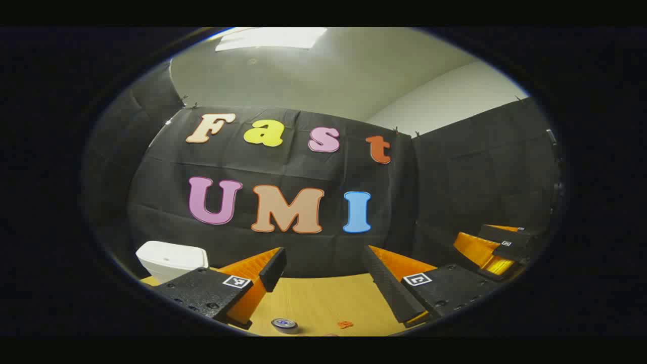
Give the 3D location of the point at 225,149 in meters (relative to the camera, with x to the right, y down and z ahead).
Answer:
(-0.564, -0.223, 0.772)

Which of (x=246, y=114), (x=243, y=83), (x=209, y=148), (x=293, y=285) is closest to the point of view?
(x=293, y=285)

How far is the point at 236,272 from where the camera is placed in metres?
0.082

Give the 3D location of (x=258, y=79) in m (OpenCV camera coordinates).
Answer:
(-0.982, -1.782, 1.751)

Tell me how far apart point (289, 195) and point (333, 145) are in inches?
17.81

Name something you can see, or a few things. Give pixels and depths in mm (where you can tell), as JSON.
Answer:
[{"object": "desk", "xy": [324, 304], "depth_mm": 499}, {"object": "bin", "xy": [172, 259]}, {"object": "can", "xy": [284, 325]}, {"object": "small orange scrap", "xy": [345, 324]}]

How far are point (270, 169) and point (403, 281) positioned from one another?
0.821 m

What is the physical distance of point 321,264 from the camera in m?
0.731

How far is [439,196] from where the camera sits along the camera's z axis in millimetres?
693

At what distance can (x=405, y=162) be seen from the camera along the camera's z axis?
3.311 feet

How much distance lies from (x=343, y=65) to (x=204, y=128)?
1.911 meters

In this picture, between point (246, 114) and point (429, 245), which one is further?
point (246, 114)

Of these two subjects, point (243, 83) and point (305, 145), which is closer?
point (305, 145)

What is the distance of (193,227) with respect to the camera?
0.601 meters

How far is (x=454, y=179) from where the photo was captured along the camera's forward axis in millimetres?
624

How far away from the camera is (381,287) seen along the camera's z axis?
0.286 feet

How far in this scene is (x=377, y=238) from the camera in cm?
80.1

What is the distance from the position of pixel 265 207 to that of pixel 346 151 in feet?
1.953
